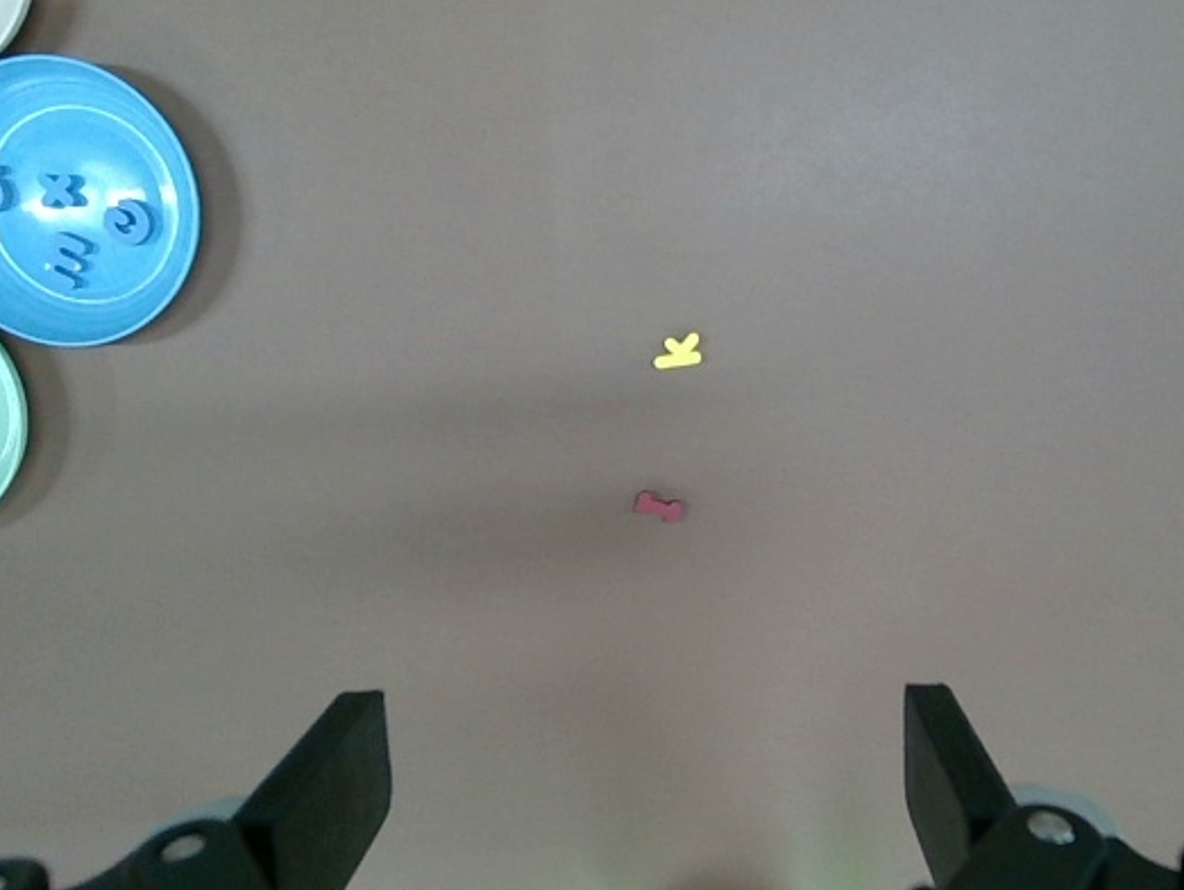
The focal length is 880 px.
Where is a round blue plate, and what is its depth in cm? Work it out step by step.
Pixel: (87, 198)
Endpoints: (86, 64), (86, 343)
Size in pixels = 343 - 64 = 279 px
Physical size ≈ 19.2 cm
Depth = focal length · physical size / size in pixels = 880 · 19.2 / 279 = 60.6 cm
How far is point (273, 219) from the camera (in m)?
0.63
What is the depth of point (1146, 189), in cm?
60.7
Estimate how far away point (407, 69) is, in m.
0.61
